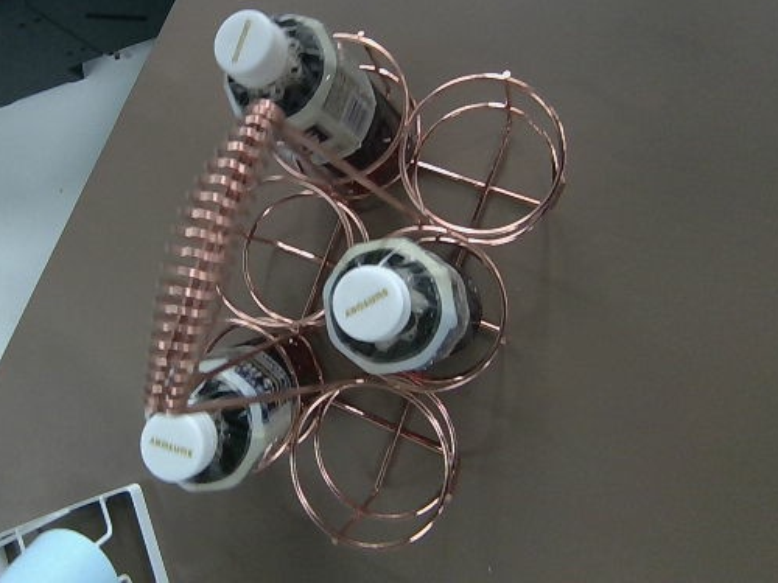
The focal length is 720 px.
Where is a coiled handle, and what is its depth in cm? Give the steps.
Location: (207, 263)
Edge pixels: (148, 414), (253, 105)
Apparent span = √((253 - 148)² + (414 - 105)²) = 326 px
True span ≈ 15.7 cm
Distance from the camera = focal length · true span / apparent span = 720 · 15.7 / 326 = 34.7 cm
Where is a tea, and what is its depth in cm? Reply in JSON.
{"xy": [389, 305], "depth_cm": 30.2}
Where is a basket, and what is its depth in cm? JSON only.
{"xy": [481, 193], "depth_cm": 49.7}
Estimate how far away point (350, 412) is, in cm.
50.6
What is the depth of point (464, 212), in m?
0.501
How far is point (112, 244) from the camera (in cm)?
57.6
